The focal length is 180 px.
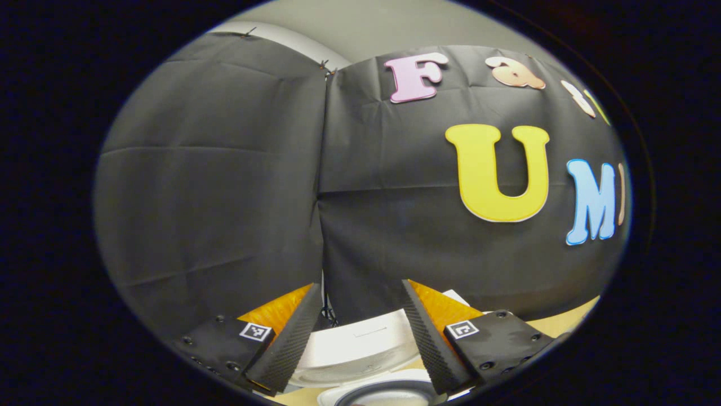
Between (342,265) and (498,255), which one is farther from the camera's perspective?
(342,265)

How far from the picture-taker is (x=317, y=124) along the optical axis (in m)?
0.78

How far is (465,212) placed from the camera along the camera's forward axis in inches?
18.97

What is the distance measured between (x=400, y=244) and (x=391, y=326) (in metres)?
0.49

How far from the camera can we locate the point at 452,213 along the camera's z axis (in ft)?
1.66

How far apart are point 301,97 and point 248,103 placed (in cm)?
30.3

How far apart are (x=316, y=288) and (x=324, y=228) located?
0.67 m

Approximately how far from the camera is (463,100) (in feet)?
1.50

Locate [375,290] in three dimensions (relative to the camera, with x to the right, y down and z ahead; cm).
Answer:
(6.0, 39.9, 67.3)

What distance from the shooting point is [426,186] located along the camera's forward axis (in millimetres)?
549

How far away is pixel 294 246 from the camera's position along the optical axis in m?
0.68

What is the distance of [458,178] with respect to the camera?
1.603 ft

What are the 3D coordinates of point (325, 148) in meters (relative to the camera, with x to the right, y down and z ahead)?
(-0.168, -0.311, 0.795)

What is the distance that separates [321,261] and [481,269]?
669 mm

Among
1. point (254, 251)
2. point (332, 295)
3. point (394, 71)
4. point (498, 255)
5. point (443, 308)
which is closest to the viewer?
point (443, 308)

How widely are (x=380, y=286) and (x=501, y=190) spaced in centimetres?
59.0

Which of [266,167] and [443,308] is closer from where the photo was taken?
[443,308]

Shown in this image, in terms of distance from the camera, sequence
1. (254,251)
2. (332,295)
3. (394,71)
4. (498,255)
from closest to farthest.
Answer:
(498,255)
(254,251)
(394,71)
(332,295)

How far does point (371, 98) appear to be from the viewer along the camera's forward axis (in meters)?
0.69

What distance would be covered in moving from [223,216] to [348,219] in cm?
47.1

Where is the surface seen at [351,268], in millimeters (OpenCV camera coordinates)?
(-42, 305, 730)

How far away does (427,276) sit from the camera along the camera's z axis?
54.9cm

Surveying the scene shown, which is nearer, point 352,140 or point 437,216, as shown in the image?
point 437,216
